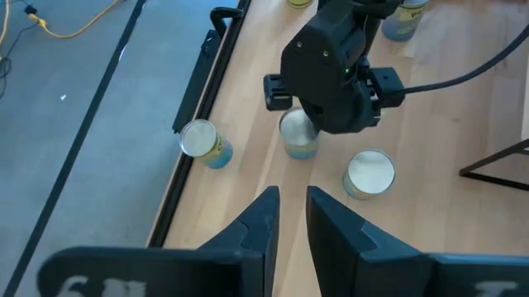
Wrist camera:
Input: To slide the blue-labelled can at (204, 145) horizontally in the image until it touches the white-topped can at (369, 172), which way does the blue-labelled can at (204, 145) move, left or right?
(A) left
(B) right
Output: B
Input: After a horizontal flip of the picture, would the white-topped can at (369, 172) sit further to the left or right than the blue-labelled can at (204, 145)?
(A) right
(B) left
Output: B
